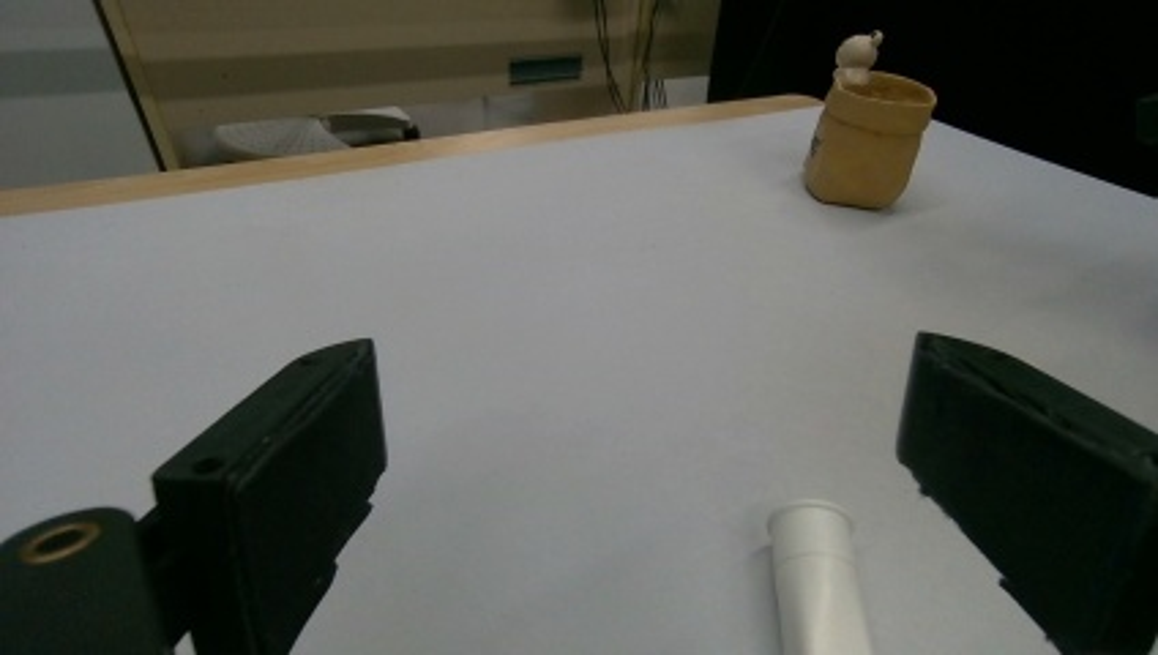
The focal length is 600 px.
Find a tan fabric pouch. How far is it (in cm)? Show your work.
Location: (869, 135)
Edges: (817, 123), (915, 157)
Span in the image = sqrt((915 - 817)^2 + (157 - 123)^2) = 104 px
Real span ≈ 6.8 cm
Distance from the camera = focal length * real span / span in the image = 600 * 6.8 / 104 = 39.2 cm
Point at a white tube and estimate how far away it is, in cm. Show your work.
Location: (820, 579)
Edges: (772, 584), (857, 575)
Span in the image = sqrt((857 - 772)^2 + (584 - 575)^2) = 85 px
Real span ≈ 2.4 cm
Distance from the camera = focal length * real span / span in the image = 600 * 2.4 / 85 = 16.9 cm
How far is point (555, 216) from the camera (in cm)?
38.3
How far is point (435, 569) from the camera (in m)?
0.188
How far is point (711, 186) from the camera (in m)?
0.435
